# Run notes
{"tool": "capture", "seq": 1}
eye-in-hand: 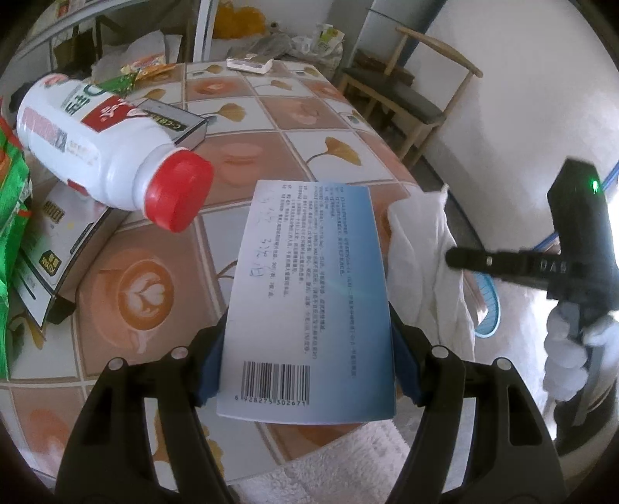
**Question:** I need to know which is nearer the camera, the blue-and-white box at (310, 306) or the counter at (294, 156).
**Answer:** The blue-and-white box.

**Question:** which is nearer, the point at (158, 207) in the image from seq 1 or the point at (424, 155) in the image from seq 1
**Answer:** The point at (158, 207) in the image from seq 1.

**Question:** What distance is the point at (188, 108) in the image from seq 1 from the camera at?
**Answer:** Approximately 8.8 in.

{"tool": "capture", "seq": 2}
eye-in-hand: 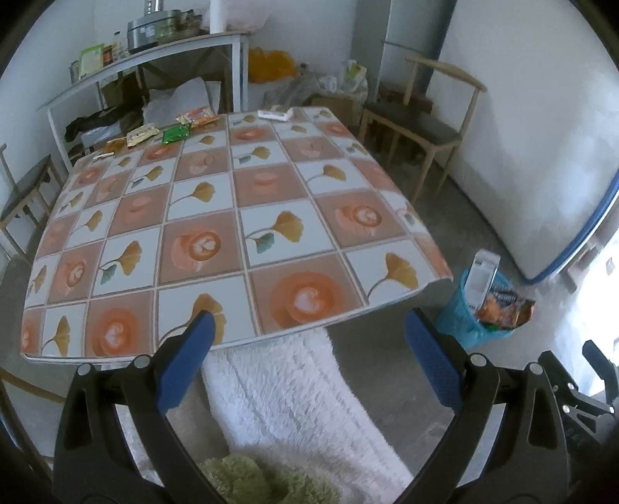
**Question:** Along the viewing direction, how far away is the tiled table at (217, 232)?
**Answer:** Approximately 10.3 in.

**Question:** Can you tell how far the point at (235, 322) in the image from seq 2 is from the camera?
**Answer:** Approximately 7.7 in.

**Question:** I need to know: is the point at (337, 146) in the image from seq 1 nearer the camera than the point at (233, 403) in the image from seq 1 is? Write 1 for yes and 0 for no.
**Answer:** 0

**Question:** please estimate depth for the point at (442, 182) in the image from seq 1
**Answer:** Approximately 48.0 in.

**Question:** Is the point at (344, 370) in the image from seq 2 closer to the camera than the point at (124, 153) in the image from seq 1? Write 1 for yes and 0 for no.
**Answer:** 0

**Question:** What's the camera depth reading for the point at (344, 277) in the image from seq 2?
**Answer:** Approximately 9.3 in.

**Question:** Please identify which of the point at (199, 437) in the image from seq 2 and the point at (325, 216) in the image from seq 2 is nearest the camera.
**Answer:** The point at (199, 437) in the image from seq 2.

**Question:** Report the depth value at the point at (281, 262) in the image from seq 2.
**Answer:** Approximately 9.5 in.

